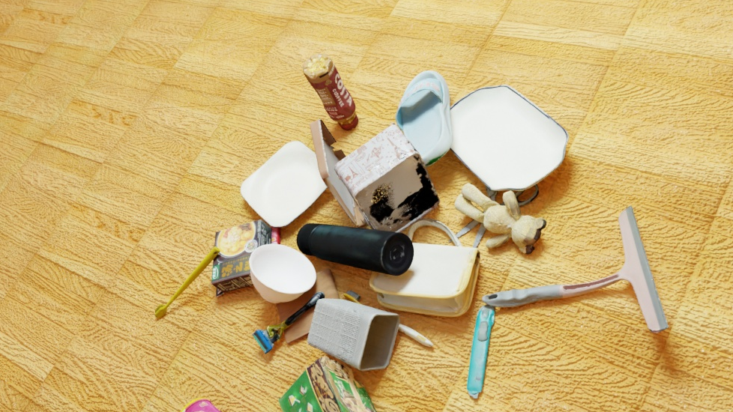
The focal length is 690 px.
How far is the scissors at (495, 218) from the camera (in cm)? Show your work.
Edge pixels: (463, 186), (533, 250)
Real span across the line of sight ~ 16.1 cm
Span in the image = sqrt((533 - 463)**2 + (250 - 186)**2) = 95 px
Depth = focal length * real span / span in the image = 690 * 16.1 / 95 = 116.9 cm
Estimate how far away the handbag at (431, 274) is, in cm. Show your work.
Edge pixels: (371, 272), (478, 272)
Real span across the line of sight ~ 17.7 cm
Span in the image = 478 - 371 = 107 px
Depth = focal length * real span / span in the image = 690 * 17.7 / 107 = 114.1 cm
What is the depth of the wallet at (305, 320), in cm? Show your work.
Edge pixels: (282, 337), (337, 289)
Real span across the line of sight ~ 12.7 cm
Span in the image = sqrt((337 - 282)**2 + (337 - 289)**2) = 73 px
Depth = focal length * real span / span in the image = 690 * 12.7 / 73 = 120.0 cm
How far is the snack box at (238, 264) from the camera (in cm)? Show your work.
Edge pixels: (263, 221), (217, 295)
Real span across the line of sight ~ 16.3 cm
Span in the image = sqrt((263 - 217)**2 + (295 - 221)**2) = 87 px
Depth = focal length * real span / span in the image = 690 * 16.3 / 87 = 129.3 cm
